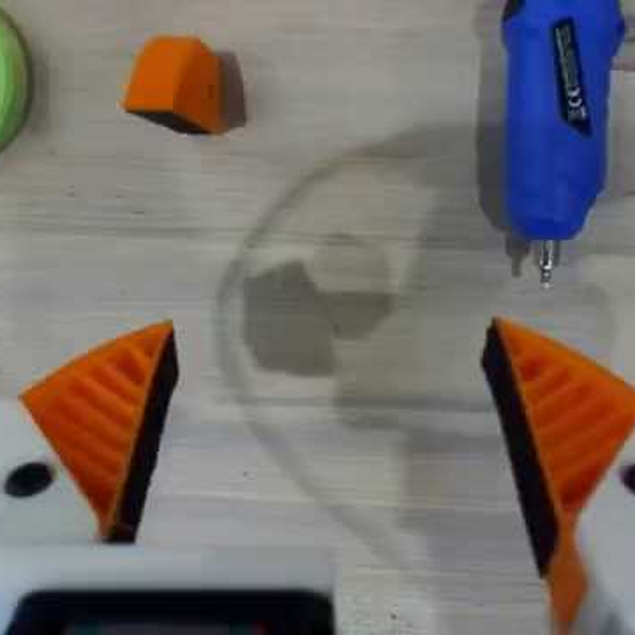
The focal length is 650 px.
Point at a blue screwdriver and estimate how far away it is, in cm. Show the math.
Pixel: (560, 106)
Edges: (505, 141), (605, 141)
Apparent size = 605 - 505 = 100 px
True size: about 4.4 cm
Distance from the camera = focal length * true size / apparent size = 650 * 4.4 / 100 = 28.6 cm
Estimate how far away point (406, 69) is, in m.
0.327
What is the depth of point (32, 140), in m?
0.341
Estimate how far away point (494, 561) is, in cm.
36.6
